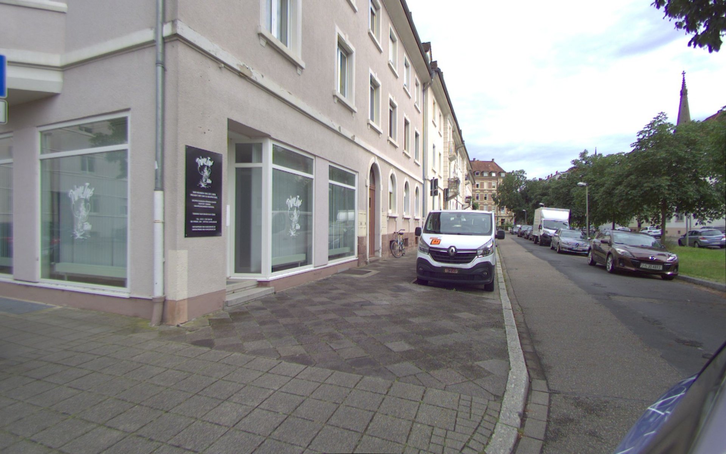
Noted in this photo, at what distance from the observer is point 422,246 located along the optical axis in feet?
29.0

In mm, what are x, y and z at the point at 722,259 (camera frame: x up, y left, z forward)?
(-1440, -14704, 15129)

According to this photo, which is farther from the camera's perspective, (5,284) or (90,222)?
(5,284)

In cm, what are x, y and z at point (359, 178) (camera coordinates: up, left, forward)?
(137, -4, 1205)

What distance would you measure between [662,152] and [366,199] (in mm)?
18752

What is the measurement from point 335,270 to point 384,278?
149cm

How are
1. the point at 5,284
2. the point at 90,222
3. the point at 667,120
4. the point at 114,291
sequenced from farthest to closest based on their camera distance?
the point at 667,120 → the point at 5,284 → the point at 90,222 → the point at 114,291

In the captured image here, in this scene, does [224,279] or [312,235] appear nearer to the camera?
[224,279]

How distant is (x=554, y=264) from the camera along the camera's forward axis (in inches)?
573

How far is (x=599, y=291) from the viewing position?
8.46m

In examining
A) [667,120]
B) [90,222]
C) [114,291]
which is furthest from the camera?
[667,120]

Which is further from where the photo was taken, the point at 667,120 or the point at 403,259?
the point at 667,120

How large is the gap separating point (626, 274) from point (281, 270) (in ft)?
36.5

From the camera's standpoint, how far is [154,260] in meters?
5.19

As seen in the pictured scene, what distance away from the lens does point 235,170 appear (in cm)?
804

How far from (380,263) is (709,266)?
1157cm

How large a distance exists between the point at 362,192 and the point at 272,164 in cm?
531

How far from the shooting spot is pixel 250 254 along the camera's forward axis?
25.1 ft

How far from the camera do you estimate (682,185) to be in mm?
20736

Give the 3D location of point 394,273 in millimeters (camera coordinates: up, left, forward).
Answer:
(-1380, -1040, 10581)

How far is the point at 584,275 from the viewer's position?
11129 mm

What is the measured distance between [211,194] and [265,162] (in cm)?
182

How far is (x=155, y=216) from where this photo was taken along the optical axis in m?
5.16
